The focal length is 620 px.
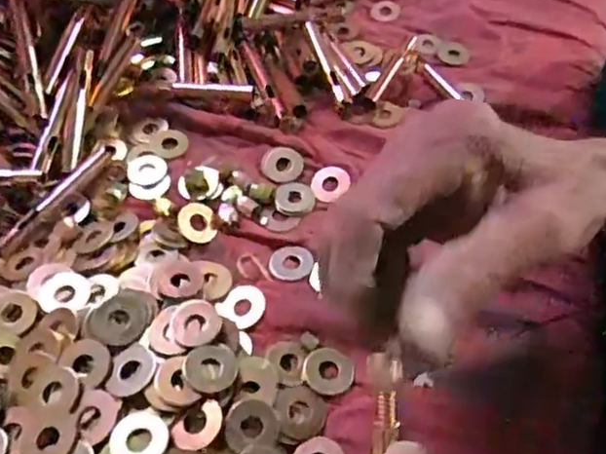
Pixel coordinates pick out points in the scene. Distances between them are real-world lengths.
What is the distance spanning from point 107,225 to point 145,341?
93 millimetres

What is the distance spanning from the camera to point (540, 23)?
498mm

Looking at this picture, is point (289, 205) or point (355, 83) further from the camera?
point (355, 83)

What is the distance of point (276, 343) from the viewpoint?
33.0 cm

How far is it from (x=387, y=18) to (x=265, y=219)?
0.236 meters

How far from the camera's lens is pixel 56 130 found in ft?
1.303

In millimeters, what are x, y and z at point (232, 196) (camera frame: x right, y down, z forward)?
(-43, -19, 385)

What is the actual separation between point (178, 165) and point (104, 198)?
0.052 m

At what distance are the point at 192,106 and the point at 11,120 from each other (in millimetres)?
114

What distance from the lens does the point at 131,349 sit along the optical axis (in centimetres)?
30.9

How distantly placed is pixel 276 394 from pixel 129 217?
0.145 metres

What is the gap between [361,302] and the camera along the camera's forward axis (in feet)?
0.740

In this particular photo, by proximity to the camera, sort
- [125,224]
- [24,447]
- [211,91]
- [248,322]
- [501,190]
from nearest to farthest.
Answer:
[501,190] → [24,447] → [248,322] → [125,224] → [211,91]

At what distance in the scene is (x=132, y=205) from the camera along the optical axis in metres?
0.386

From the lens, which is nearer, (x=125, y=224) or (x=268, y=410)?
(x=268, y=410)

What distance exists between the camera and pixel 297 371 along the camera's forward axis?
31.7cm

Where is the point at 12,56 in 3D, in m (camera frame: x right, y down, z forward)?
(-0.184, -0.108, 0.397)

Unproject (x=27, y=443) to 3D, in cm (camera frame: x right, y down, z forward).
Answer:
(-12.0, 9.5, 28.7)

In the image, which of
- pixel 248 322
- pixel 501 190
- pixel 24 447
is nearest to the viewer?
pixel 501 190

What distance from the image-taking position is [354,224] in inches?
8.47

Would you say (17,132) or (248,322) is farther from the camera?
(17,132)

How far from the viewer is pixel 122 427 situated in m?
0.286

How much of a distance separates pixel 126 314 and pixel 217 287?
53 millimetres
